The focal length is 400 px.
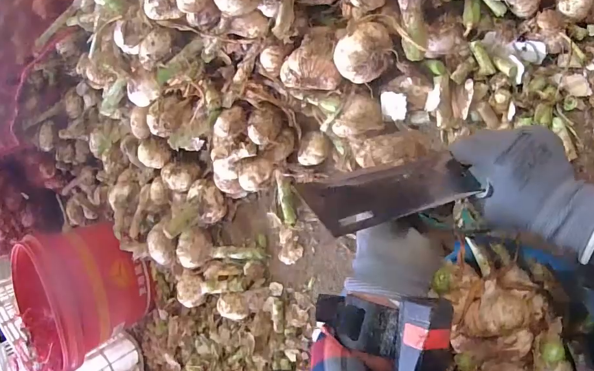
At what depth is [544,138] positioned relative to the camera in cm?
24.3

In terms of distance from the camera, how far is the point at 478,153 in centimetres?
26.9

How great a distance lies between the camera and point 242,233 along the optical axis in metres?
0.647

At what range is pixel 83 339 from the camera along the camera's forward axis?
608mm

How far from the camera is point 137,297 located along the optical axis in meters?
0.766

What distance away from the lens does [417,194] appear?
0.854ft

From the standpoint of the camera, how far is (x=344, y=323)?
265mm

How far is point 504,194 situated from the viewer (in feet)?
0.834

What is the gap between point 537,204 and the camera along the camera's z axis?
0.241 metres
